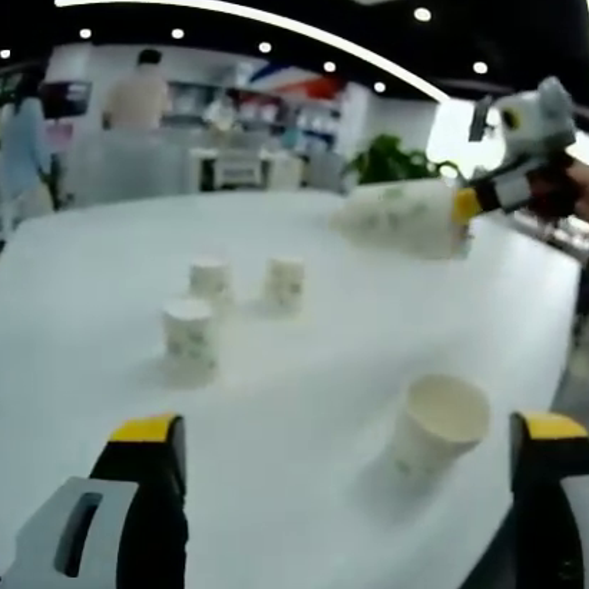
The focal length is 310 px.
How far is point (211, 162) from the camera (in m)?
2.591
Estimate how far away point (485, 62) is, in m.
3.190
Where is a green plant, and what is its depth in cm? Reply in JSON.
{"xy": [383, 164], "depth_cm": 76.8}
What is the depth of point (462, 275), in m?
0.744
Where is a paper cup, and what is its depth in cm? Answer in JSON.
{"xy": [284, 285], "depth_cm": 41.2}
